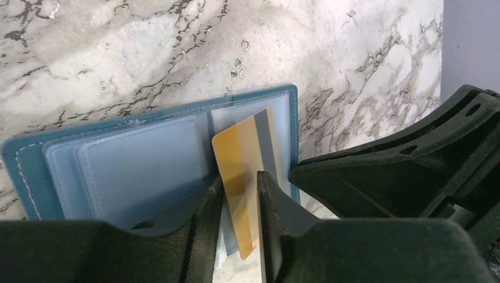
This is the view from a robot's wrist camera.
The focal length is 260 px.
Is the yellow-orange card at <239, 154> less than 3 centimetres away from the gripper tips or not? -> Yes.
